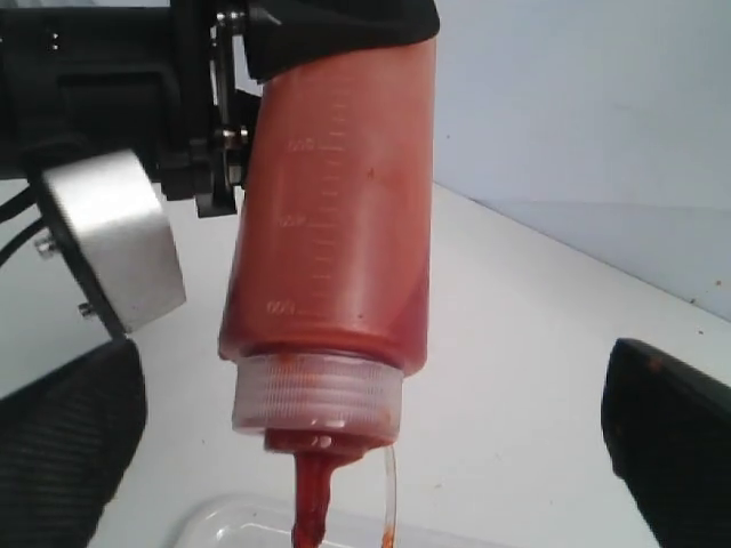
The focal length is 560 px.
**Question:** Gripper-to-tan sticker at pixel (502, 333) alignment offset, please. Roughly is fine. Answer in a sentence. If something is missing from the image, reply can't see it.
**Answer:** can't see it

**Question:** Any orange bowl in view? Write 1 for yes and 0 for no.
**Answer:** 0

**Question:** Give a pixel on a bottle, and its distance along the optical axis in centimetres. If something is missing from the image, reply can't see it.
**Answer:** (337, 218), 15 cm

